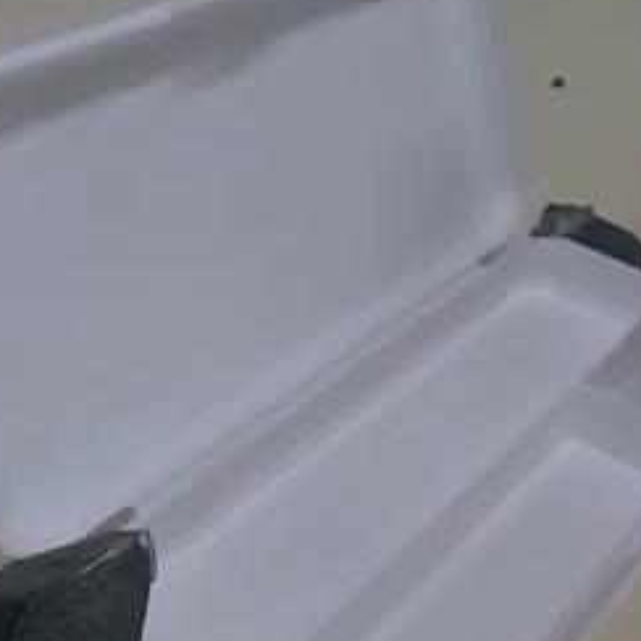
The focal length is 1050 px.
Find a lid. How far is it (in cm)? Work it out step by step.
Location: (98, 243)
Edges: (115, 20), (244, 436)
Size in the image = sqrt((244 - 115)^2 + (436 - 20)^2) = 436 px
Real size ≈ 9.4 cm
Depth = focal length * real size / size in the image = 1050 * 9.4 / 436 = 22.6 cm
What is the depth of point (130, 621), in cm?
9.6
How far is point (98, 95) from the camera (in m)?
0.199
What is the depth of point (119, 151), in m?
0.206
